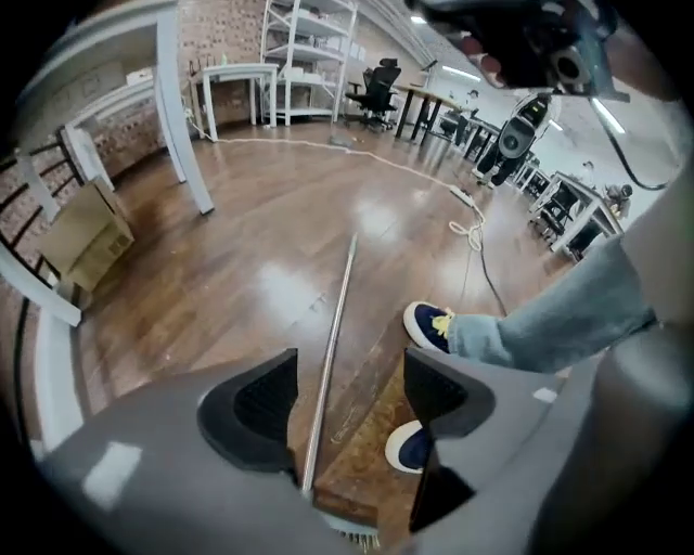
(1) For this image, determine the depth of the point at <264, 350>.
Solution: I'd say 0.286 m.
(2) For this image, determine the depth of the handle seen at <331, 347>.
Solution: I'd say 0.308 m.
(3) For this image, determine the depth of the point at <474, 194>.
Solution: I'd say 1.019 m.
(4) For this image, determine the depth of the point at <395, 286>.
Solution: I'd say 0.420 m.
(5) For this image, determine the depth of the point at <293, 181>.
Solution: I'd say 0.676 m.
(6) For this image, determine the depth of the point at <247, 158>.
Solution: I'd say 0.812 m.
